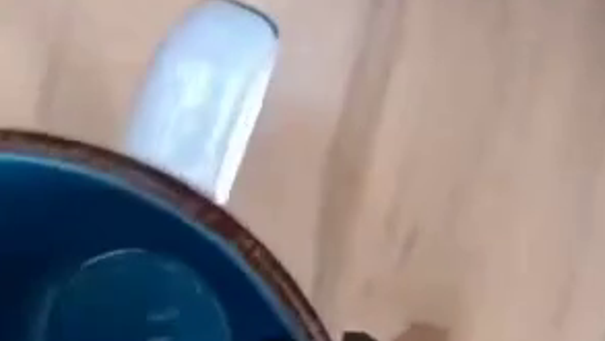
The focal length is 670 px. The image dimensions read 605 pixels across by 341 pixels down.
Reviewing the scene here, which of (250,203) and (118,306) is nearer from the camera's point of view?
(118,306)

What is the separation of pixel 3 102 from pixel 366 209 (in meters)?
0.10

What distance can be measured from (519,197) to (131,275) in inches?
4.02

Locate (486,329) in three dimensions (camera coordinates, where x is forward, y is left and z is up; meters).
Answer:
(0.176, -0.048, -0.042)

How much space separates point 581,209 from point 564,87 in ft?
0.10

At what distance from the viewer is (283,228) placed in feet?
0.59

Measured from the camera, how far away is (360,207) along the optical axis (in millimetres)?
179

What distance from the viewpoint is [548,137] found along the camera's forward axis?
17.9cm

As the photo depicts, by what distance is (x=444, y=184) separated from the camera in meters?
0.18

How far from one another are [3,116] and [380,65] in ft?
0.34

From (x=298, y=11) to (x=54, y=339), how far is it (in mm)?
104

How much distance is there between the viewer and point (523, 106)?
0.591ft

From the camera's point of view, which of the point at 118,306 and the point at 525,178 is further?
the point at 525,178

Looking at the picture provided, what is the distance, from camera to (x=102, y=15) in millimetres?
183

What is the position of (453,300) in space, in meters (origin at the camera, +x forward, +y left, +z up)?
(0.177, -0.040, -0.035)

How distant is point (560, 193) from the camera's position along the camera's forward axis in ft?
0.59

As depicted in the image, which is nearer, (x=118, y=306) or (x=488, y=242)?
(x=118, y=306)

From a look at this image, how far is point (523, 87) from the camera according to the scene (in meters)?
0.18

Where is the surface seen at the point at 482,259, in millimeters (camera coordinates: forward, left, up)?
(177, -47, -24)

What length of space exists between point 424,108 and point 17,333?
114mm

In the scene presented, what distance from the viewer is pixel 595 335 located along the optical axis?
0.18 metres
